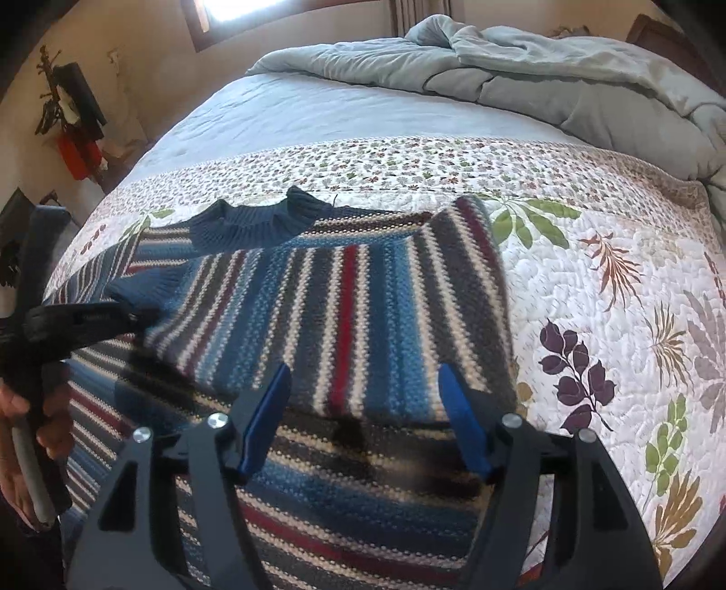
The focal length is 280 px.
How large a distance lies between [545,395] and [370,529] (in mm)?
143

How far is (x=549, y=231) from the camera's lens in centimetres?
23.3

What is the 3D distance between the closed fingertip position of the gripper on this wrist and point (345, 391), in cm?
4.5

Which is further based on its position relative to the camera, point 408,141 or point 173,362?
point 408,141

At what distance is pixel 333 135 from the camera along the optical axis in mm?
444

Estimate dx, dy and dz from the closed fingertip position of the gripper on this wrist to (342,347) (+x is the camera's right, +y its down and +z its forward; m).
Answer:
(-0.017, -0.004, 0.056)

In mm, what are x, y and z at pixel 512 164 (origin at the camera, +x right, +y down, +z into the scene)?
(195, -180, 303)

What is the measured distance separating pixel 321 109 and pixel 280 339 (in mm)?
605

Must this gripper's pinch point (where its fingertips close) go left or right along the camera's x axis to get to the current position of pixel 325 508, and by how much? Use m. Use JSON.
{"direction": "left", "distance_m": 0.025}

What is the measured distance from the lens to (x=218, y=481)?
0.050m

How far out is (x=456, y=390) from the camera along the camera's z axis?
0.323 feet

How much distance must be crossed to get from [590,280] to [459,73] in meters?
0.530

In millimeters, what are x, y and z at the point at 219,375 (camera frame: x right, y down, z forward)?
(-114, 59, 191)

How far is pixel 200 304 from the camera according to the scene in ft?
0.774

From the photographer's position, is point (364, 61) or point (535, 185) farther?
point (364, 61)

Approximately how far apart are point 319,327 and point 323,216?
0.132 meters

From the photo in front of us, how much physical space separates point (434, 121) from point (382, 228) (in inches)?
12.83

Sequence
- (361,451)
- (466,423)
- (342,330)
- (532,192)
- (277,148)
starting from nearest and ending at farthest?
(466,423), (361,451), (342,330), (532,192), (277,148)

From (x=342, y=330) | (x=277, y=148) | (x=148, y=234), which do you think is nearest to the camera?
(x=342, y=330)

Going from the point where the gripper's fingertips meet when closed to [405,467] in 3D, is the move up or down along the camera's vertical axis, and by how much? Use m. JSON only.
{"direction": "down", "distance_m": 0.060}

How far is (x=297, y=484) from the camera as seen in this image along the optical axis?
5.61 inches

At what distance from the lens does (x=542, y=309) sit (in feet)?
0.630

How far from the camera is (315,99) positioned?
612 mm

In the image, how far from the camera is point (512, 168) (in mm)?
296

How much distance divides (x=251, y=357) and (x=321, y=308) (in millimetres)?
66

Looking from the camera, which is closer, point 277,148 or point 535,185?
point 535,185

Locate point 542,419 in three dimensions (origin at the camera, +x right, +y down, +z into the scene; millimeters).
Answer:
(119, 81, 148)
